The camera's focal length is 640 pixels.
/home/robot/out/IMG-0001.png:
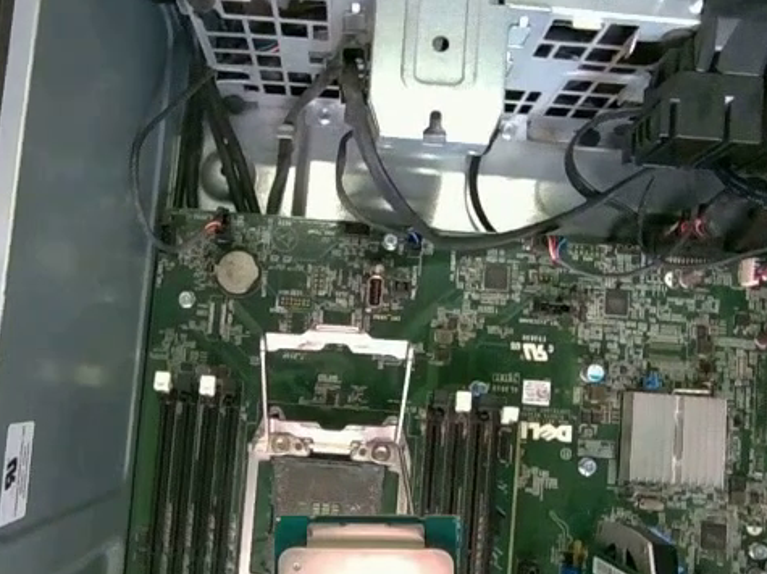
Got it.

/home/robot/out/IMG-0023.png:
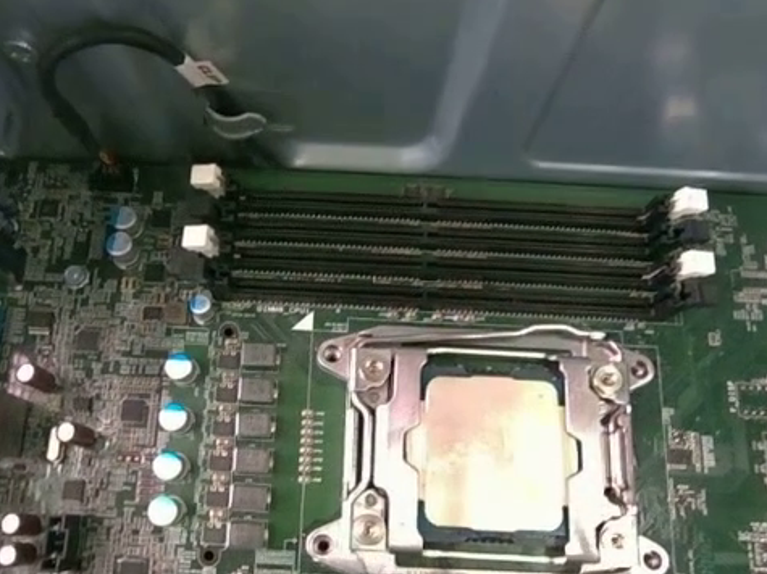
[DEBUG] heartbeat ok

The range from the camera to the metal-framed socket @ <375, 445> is 18.4 centimeters.
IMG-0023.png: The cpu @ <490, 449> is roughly 4.7 centimeters across.
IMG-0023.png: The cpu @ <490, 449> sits 18.1 centimeters from the camera.
